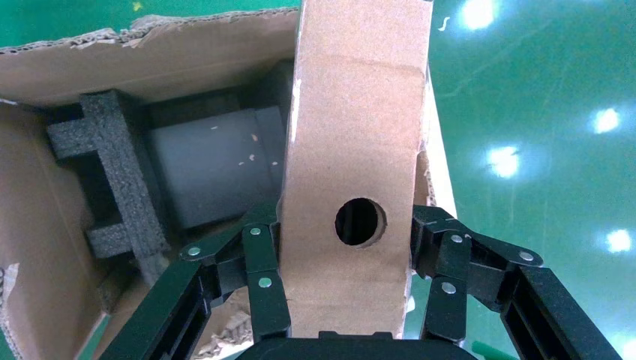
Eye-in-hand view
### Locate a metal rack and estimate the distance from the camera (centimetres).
I don't see the metal rack anywhere in the frame.

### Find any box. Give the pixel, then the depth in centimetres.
x=355, y=150, 12 centimetres

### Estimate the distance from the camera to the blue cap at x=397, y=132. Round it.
I can't answer that: there isn't a blue cap in the photo.

